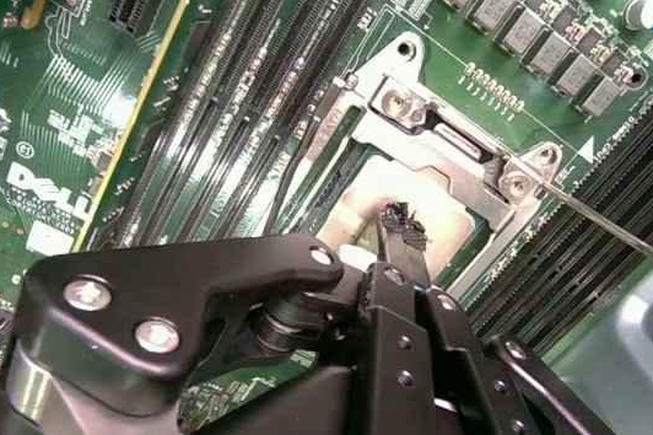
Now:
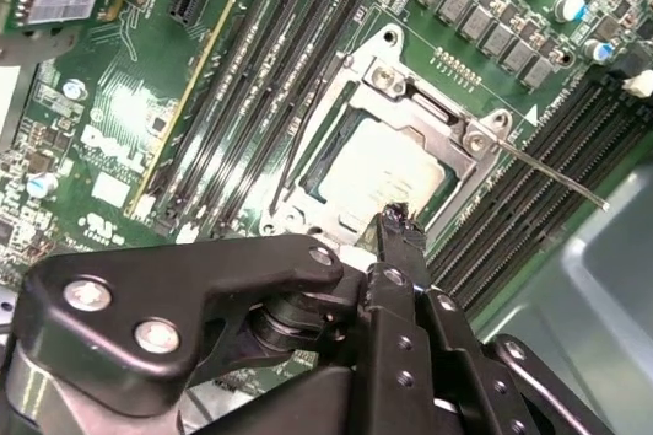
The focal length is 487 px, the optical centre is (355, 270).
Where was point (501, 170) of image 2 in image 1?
[544, 217]
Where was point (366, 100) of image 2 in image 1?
[374, 132]
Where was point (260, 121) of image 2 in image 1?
[237, 157]
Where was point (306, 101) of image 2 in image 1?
[296, 132]
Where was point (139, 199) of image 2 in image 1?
hidden
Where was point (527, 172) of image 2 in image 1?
[577, 221]
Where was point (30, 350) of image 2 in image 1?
on the gripper
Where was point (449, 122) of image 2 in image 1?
[482, 159]
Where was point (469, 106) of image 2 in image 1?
[507, 138]
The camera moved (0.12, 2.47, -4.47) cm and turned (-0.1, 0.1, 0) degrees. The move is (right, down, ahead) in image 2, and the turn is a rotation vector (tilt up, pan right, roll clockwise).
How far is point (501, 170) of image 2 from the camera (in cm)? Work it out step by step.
Match in image 1: (544, 217)
Lens distortion: small
Corrected for the turn = (544, 217) rotated by (0.1, -0.1, 0) degrees = (543, 216)
Shift in y = 216 − 170 = 46 px
Pixels from centre = 216 − 270 = -54 px
Depth = (focal length × move down − pixels from centre × move ahead) ÷ shift = (487 × 2.47 − (-54) × (-4.47)) ÷ 46 = (1202.89 − 241.38) ÷ 46 = 961.51 ÷ 46 = 20.9 cm
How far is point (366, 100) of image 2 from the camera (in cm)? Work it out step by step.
Match in image 1: (374, 132)
Lens distortion: small
Corrected for the turn = (374, 132) rotated by (0.1, -0.1, 0) degrees = (373, 131)
Shift in y = 131 − 100 = 31 px
Pixels from centre = 131 − 270 = -139 px
Depth = (focal length × move down − pixels from centre × move ahead) ÷ shift = (487 × 2.47 − (-139) × (-4.47)) ÷ 31 = (1202.89 − 621.33) ÷ 31 = 581.56 ÷ 31 = 18.8 cm
